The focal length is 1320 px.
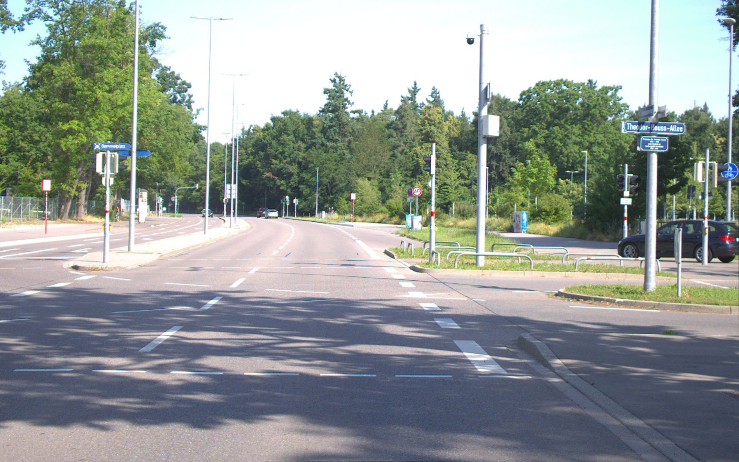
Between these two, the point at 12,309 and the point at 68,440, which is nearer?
the point at 68,440

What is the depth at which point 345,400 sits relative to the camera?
10.4m

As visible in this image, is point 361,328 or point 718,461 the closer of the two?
point 718,461

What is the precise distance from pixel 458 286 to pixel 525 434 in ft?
55.7

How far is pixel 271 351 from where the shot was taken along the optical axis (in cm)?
1399

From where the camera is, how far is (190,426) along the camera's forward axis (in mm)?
9137

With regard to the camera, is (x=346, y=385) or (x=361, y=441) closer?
(x=361, y=441)

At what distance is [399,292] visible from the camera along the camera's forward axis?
24117mm

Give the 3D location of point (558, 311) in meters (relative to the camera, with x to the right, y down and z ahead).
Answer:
(2.96, 1.31, 20.37)

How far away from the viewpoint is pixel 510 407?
10247 millimetres

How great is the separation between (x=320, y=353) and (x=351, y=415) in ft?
14.2

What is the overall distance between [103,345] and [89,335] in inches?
51.7

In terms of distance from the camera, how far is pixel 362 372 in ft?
40.2

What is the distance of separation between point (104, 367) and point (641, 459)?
5877 millimetres

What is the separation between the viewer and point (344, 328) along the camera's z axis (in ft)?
55.5

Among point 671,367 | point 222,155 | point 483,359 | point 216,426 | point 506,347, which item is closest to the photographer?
point 216,426

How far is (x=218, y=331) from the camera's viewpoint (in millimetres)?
16116

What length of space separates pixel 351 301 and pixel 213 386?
10.4m

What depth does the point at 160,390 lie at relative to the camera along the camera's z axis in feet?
35.8

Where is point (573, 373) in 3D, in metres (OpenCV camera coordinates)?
(1.93, 1.37, 12.34)

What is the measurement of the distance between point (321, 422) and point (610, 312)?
12.1 metres

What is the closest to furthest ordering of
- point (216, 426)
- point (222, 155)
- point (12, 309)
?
point (216, 426) < point (12, 309) < point (222, 155)

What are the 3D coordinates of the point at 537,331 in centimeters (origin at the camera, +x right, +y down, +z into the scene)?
(217, 133, 1677)
